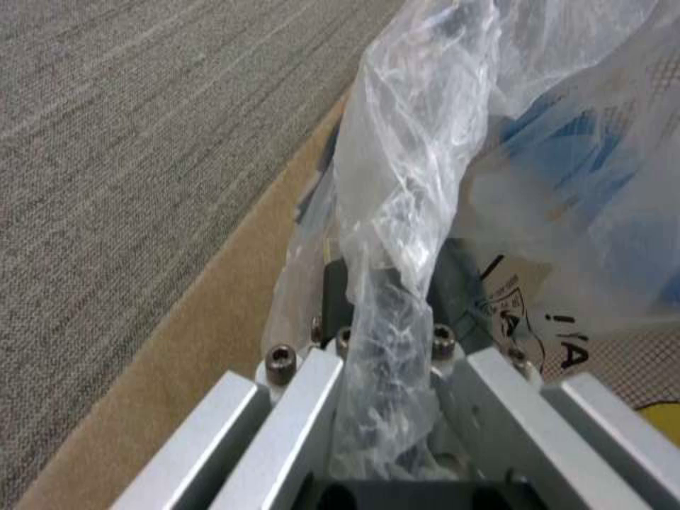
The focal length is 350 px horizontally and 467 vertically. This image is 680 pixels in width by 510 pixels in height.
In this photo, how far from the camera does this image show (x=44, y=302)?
0.399 metres

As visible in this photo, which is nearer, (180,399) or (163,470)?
(163,470)

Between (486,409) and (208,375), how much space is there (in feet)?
1.403

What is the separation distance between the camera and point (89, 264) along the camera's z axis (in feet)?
1.418

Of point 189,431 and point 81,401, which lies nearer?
point 189,431

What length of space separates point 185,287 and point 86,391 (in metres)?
0.143

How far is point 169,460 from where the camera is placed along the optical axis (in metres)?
0.067

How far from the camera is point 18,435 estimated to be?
1.161 ft

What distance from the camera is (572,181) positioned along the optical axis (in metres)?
0.185

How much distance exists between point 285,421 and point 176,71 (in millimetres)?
630

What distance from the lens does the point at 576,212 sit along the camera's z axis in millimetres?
192

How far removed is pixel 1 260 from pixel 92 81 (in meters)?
0.232

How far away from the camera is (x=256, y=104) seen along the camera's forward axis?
0.640 m

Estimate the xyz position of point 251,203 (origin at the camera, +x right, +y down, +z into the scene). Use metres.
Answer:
(-0.145, -0.068, 0.568)

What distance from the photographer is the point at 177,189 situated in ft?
1.695

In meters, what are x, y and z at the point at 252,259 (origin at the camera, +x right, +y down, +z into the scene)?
(-0.134, 0.001, 0.531)

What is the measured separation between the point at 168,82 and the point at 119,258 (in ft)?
0.819

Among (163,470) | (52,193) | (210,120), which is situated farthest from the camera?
(210,120)

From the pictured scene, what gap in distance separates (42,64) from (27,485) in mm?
420

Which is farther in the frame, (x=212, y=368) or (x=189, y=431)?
(x=212, y=368)

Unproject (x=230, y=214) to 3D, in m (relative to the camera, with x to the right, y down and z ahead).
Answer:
(-0.172, -0.052, 0.543)

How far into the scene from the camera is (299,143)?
65.7 centimetres

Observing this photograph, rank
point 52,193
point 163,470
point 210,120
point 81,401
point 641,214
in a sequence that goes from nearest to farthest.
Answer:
point 163,470 → point 641,214 → point 81,401 → point 52,193 → point 210,120
